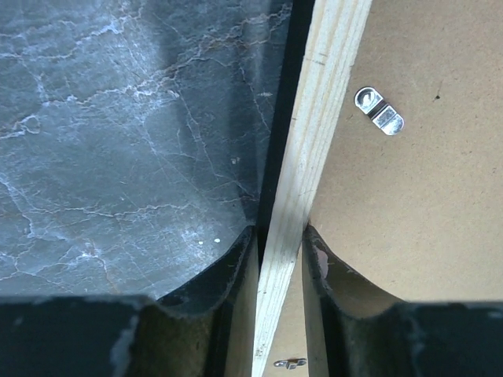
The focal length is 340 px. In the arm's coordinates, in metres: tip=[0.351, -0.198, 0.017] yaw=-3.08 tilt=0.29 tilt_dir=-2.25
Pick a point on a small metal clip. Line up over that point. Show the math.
Small metal clip: pixel (370, 102)
Going straight down, the gripper lands at: (280, 231)
Gap right in the image ≈ 0.035 m
Gap up in the image ≈ 0.056 m
Image right, in the arm's axes = (cos(yaw), sin(yaw)) = (cos(-3.08), sin(-3.08)) = (-0.998, -0.062)
Image up, in the arm's axes = (-sin(yaw), cos(yaw)) = (0.062, -0.998)
Move = gap right × image right + gap up × image up = 0.035 × (-0.998, -0.062) + 0.056 × (0.062, -0.998) = (-0.031, -0.058) m
New position = tip + move = (0.351, -0.198) + (-0.031, -0.058) = (0.320, -0.256) m
Distance to move = √((-0.031)² + (-0.058)²) = 0.066 m
Already lined up (within 0.02 m)? 0.066 ≥ 0.02, so no
